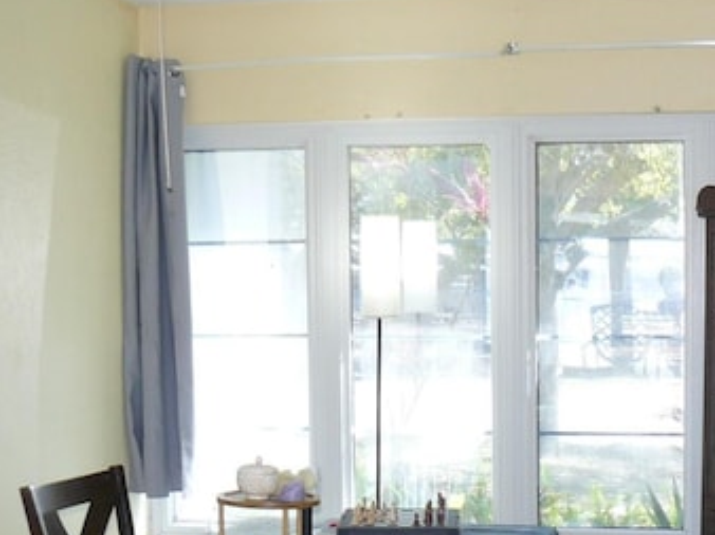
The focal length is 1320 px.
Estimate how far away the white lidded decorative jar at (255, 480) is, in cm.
332.0
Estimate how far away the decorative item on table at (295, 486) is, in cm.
334.2
